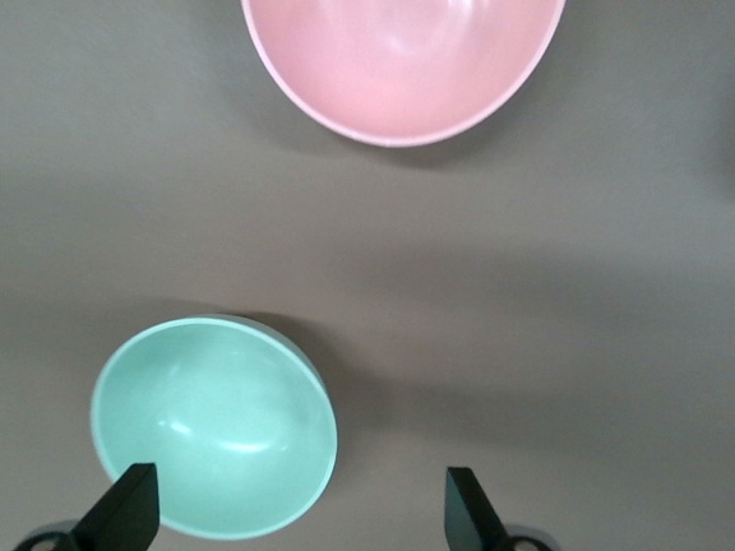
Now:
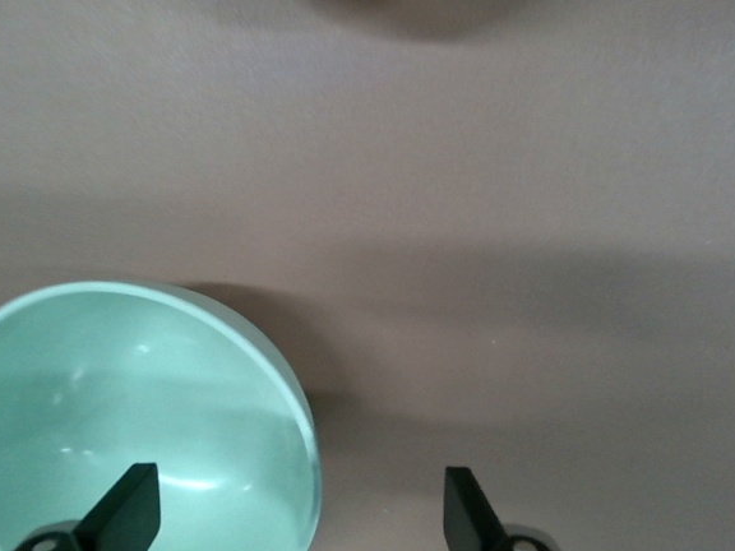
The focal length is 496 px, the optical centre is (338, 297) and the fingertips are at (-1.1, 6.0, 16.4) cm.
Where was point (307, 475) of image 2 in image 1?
[327, 439]
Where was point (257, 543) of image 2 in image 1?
[288, 486]
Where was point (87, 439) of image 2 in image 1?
[175, 416]
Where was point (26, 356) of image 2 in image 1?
[141, 366]
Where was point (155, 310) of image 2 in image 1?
[227, 331]
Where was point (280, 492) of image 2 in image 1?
[304, 452]
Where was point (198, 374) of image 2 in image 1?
[252, 371]
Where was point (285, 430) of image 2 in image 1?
[311, 409]
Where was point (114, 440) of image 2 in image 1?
[190, 417]
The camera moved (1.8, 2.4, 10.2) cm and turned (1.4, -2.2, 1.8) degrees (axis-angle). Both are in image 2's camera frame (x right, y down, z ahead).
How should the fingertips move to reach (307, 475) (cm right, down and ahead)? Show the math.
Same point in image 1: (327, 439)
Lens distortion: small
With the camera's turn undone = (327, 439) rotated by (-1.4, 2.2, -1.8) degrees = (351, 452)
Shift in x = 351 - 307 = 44 px
Pixels from centre = 351 - 338 = 13 px
Depth = (focal length * move right - pixels from centre * move ahead) / shift = (496 * 1.8 - 13 * 10.2) / 44 = (892.8 - 132.6) / 44 = 760.2 / 44 = 17.3 cm
Right of the camera = (x - centre x) * depth / focal length = (307 - 338) * 17.3 / 496 = -1.1 cm
Down from the camera = (y - centre y) * depth / focal length = (475 - 297) * 17.3 / 496 = 6.2 cm
Offset = (right, down, depth) - fingertips = (-1.1, 6.2, 17.3) - (-1.1, 6.0, 16.4) = (0.0, 0.2, 0.9) cm
Between the fingers? maybe
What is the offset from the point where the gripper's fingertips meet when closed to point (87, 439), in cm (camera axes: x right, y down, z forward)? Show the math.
Same point in image 1: (175, 416)
Lens distortion: small
With the camera's turn undone = (175, 416) rotated by (-1.4, 2.2, -1.8) degrees = (199, 432)
Shift in x = 199 - 87 = 112 px
Pixels from centre = 199 - 338 = -139 px
Depth = (focal length * move right - pixels from centre * move ahead) / shift = (496 * 1.8 - (-139) * 10.2) / 112 = (892.8 - (-1417.8)) / 112 = 2310.6 / 112 = 20.6 cm
Right of the camera: about -10.6 cm
Down from the camera: about 6.0 cm
Offset = (right, down, depth) - fingertips = (-10.6, 6.0, 20.6) - (-1.1, 6.0, 16.4) = (-9.5, 0.0, 4.2) cm
Between the fingers? no
